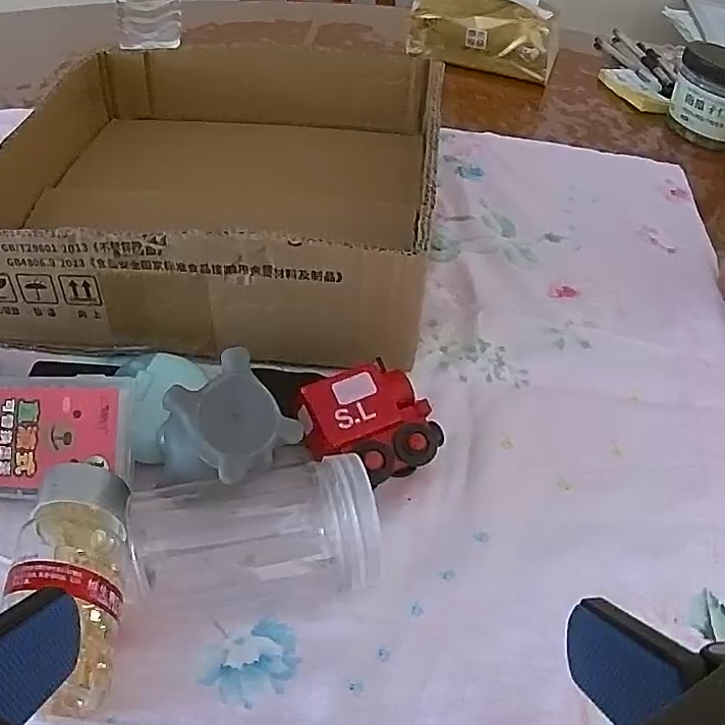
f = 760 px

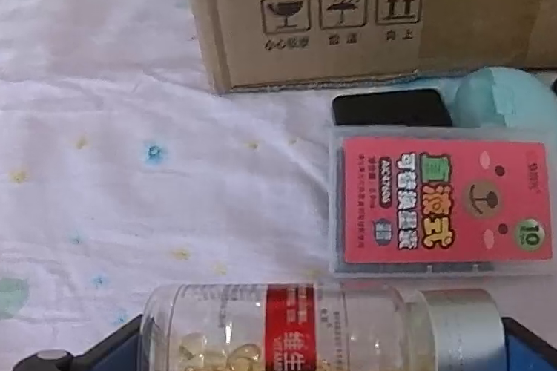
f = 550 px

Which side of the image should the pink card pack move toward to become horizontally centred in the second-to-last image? right
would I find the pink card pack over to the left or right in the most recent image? right
